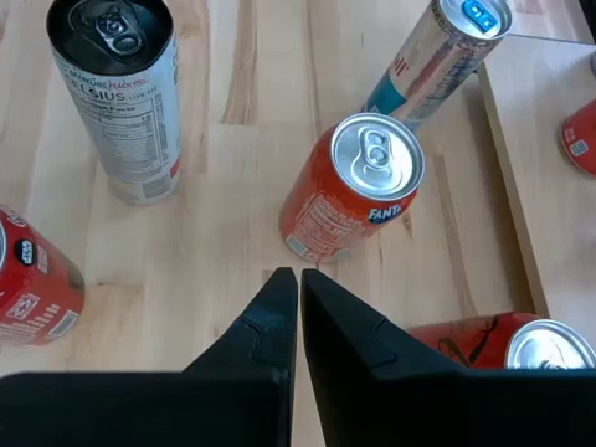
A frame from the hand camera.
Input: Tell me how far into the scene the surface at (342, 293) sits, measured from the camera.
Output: approximately 0.088 metres
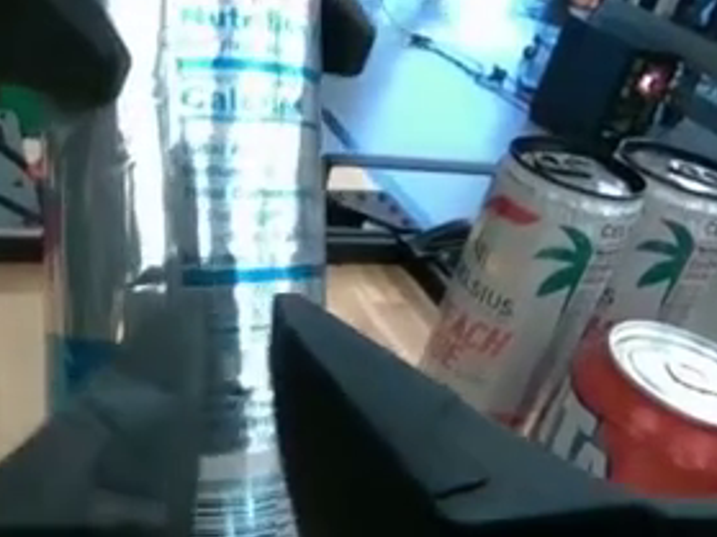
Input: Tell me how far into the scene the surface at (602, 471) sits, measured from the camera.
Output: approximately 0.302 metres
